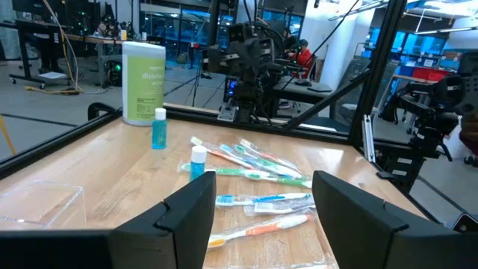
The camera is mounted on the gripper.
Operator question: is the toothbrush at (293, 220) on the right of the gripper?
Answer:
Yes
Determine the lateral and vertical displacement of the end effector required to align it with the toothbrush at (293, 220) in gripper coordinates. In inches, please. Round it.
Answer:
Right by 3 in, down by 8 in
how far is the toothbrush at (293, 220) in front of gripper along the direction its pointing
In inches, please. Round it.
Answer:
Roughly 8 in
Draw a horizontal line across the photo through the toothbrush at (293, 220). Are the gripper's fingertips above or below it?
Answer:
Above
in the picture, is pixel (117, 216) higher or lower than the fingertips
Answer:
Lower
